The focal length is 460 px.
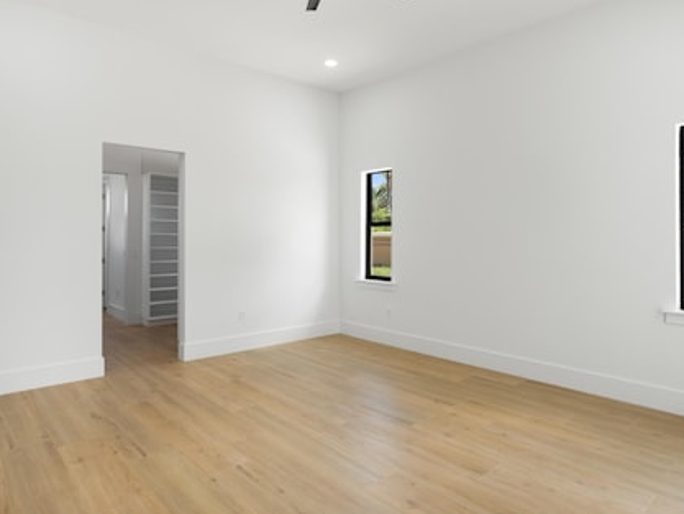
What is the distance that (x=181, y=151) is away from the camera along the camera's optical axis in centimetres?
494

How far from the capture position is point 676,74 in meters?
3.48

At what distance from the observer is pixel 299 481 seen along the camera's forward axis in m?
2.55

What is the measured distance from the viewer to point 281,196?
581cm

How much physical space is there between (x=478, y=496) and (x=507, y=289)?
2.53 metres

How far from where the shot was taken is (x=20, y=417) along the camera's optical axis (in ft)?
11.1

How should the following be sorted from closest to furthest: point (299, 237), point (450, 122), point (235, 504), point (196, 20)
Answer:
1. point (235, 504)
2. point (196, 20)
3. point (450, 122)
4. point (299, 237)

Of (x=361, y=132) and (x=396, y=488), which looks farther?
(x=361, y=132)

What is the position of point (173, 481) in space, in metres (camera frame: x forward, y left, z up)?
(2.54, 0.93, -1.23)

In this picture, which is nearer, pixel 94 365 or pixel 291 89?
pixel 94 365

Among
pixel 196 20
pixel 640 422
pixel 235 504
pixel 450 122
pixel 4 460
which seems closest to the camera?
pixel 235 504

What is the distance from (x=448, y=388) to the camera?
4.16 m

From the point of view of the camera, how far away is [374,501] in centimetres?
237

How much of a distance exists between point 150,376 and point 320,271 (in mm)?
2601

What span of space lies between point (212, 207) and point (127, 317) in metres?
3.20

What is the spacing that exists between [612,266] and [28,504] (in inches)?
169

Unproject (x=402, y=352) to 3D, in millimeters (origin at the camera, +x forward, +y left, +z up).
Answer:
(5478, -714, -1117)

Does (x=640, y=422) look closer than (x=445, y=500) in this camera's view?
No

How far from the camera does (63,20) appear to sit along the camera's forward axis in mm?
4130

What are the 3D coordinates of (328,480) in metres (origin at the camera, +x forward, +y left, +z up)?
(2.57, 0.07, -1.23)

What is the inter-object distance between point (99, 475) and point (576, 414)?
3284 mm

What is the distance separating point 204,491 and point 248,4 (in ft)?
12.2

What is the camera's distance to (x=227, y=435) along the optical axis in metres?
3.13
